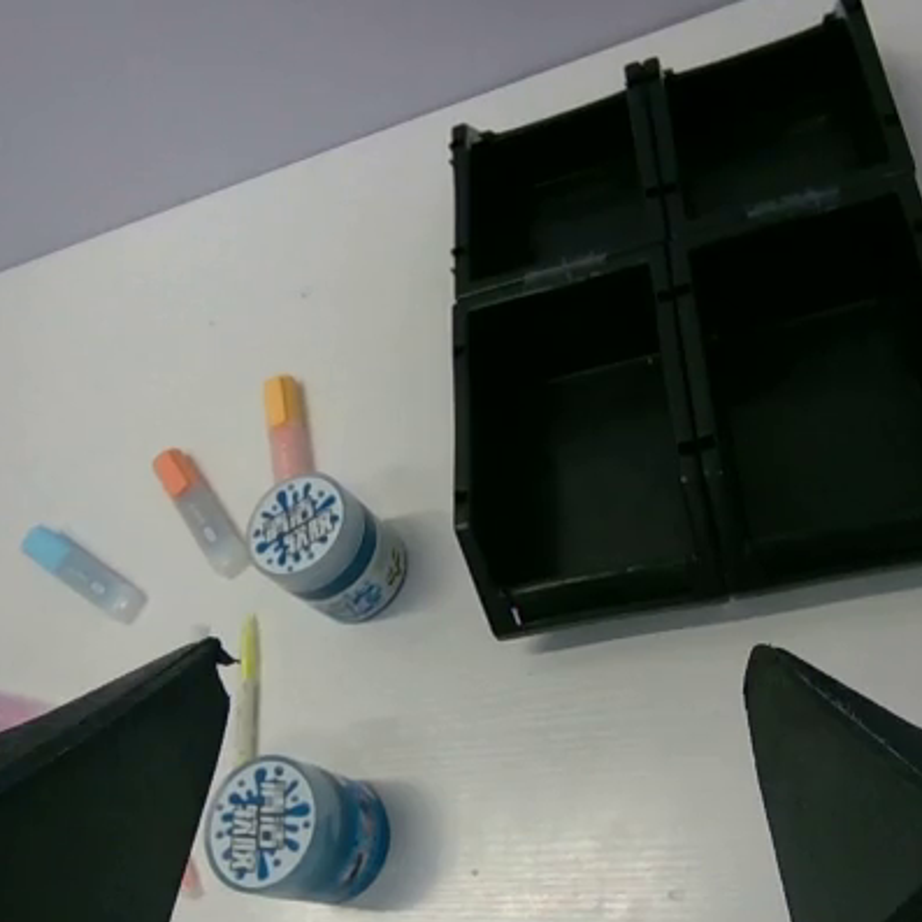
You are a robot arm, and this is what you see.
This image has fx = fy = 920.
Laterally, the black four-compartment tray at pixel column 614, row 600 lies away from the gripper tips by 2 in right.
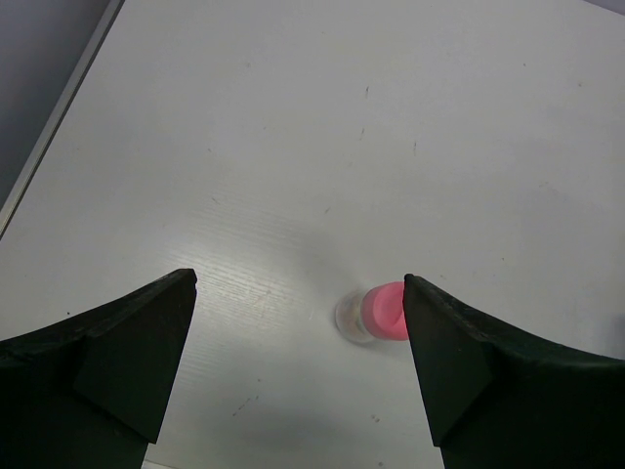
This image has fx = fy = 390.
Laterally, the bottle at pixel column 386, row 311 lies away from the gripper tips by 2 in right.
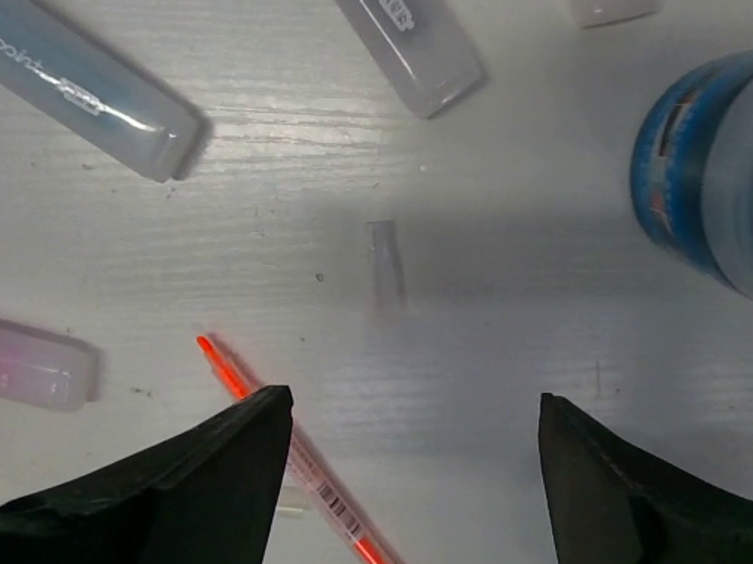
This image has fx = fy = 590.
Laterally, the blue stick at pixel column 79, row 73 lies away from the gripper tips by 4 in left.
